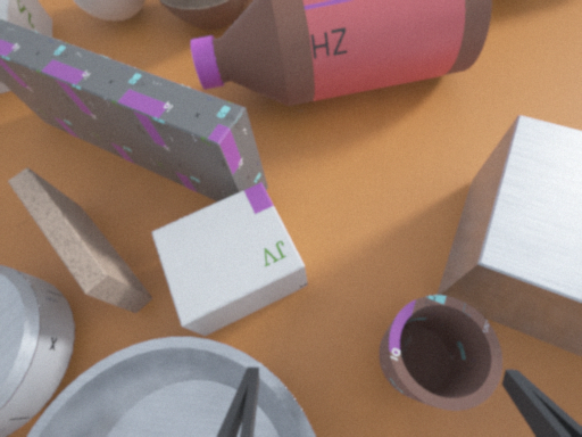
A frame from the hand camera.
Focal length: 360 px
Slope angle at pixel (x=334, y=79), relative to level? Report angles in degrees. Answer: 89 degrees
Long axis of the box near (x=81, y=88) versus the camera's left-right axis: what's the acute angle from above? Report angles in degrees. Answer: 28 degrees
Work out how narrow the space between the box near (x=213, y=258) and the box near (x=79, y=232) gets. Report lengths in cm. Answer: 2.0 cm
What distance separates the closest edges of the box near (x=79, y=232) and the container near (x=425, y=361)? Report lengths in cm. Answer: 12.4 cm
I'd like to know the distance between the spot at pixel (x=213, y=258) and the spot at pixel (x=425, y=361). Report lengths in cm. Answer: 11.5 cm
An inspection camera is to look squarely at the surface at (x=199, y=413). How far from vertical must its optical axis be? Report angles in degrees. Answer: 0 degrees
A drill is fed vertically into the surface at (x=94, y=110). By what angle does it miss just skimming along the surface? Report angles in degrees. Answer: 0 degrees
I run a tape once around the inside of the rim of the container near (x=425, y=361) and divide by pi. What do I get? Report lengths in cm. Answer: 3.4 cm
